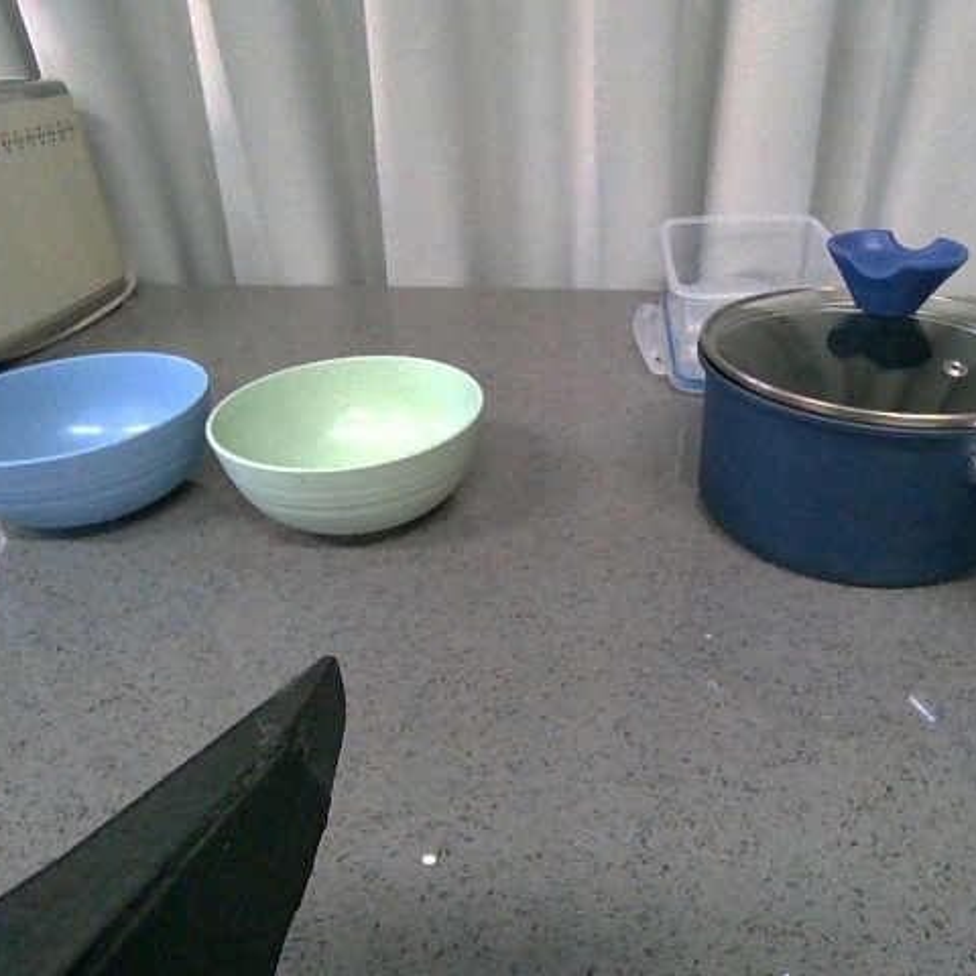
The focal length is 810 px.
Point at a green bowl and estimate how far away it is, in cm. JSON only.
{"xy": [348, 438], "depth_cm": 46.1}
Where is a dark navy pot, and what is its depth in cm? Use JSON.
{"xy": [879, 436], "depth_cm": 32.1}
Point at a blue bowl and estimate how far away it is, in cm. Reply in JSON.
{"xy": [68, 436], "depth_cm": 45.4}
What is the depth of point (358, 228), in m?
0.775
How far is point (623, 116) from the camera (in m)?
0.678
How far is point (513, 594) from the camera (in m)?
0.364
